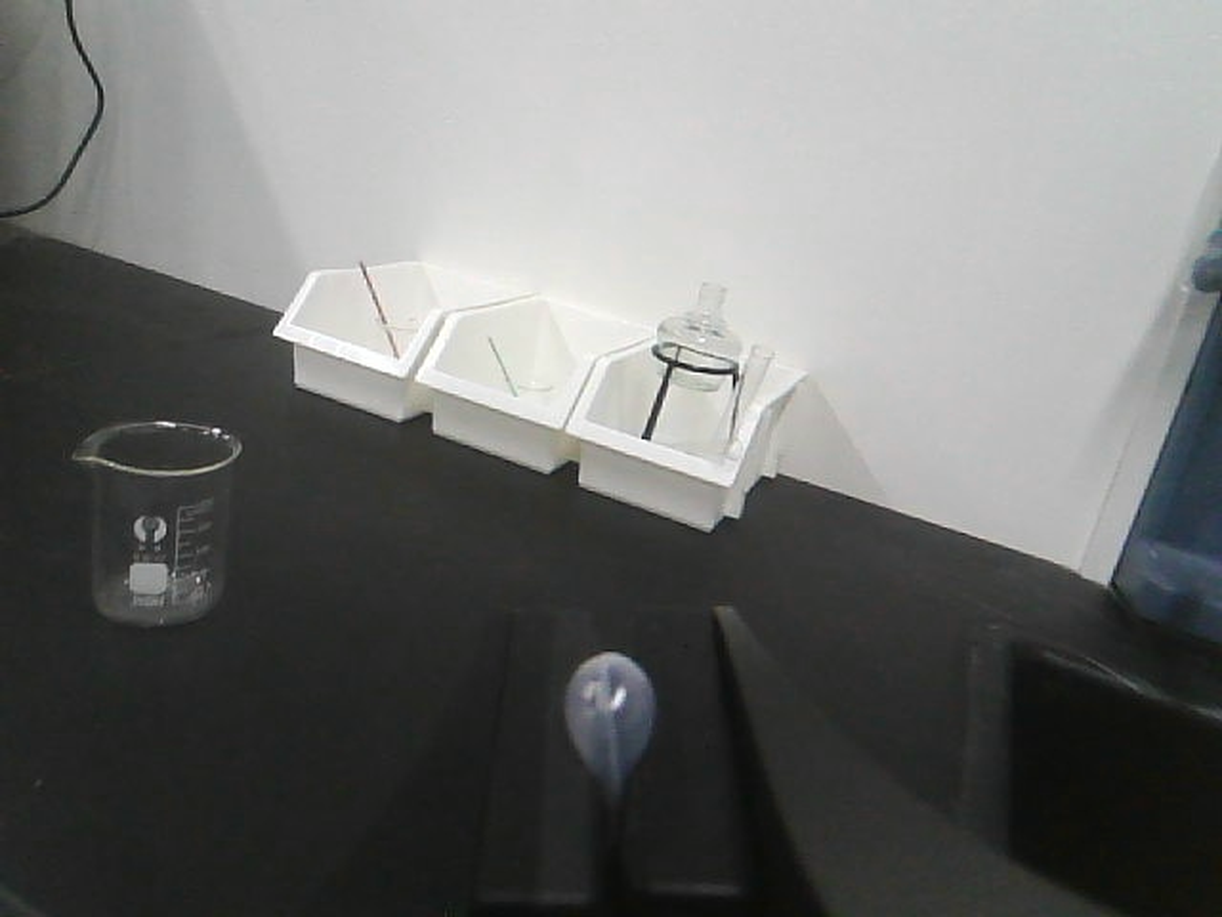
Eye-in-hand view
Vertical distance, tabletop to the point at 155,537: 6.1 centimeters
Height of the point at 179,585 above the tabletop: 3.0 centimeters
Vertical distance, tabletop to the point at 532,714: 27.1 centimeters
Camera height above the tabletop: 32.9 centimeters
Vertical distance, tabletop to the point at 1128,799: 0.0 centimeters
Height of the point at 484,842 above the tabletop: 27.1 centimeters
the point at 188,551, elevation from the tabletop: 5.1 centimeters
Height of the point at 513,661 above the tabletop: 26.9 centimeters
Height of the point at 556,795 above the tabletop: 27.2 centimeters
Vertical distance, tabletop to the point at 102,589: 2.1 centimeters
